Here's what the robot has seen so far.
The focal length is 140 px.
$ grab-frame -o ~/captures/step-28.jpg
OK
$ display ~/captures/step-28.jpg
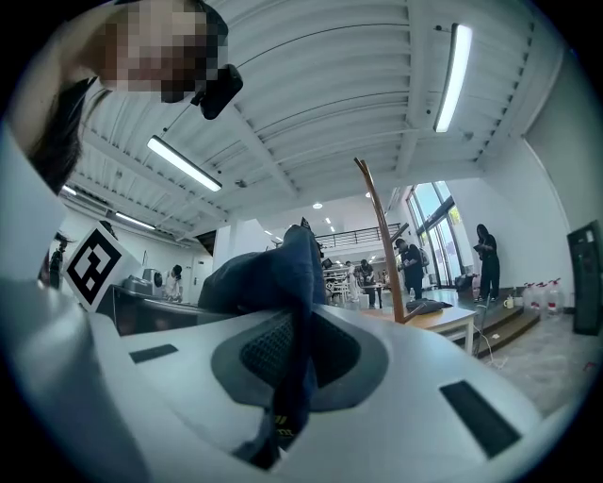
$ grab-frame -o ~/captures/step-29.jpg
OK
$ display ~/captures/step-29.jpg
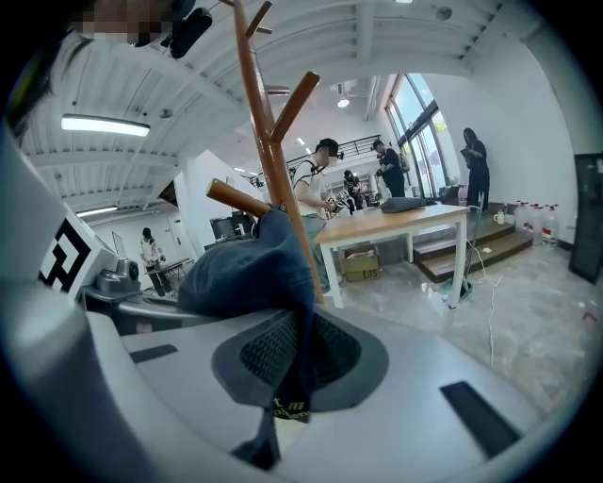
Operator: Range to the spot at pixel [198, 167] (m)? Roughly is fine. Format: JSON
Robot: {"result_m": 2.5}
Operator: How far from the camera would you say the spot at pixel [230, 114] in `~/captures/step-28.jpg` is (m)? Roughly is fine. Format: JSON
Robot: {"result_m": 1.1}
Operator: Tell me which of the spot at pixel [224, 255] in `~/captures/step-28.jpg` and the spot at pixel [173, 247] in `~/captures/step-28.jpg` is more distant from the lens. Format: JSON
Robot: {"result": "spot at pixel [173, 247] in `~/captures/step-28.jpg`"}
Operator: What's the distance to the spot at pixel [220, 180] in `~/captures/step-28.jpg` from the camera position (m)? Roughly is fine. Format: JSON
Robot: {"result_m": 2.3}
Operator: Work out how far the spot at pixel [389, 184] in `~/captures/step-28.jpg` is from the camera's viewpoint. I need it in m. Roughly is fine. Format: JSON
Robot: {"result_m": 2.1}
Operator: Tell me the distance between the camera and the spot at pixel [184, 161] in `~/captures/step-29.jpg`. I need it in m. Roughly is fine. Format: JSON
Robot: {"result_m": 2.2}
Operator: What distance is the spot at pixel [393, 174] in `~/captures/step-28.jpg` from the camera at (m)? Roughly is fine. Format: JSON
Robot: {"result_m": 2.1}
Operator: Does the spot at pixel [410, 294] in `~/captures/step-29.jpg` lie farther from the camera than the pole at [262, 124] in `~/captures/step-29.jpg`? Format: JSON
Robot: {"result": true}
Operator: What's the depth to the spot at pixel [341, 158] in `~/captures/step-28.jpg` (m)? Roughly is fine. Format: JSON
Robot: {"result_m": 2.0}
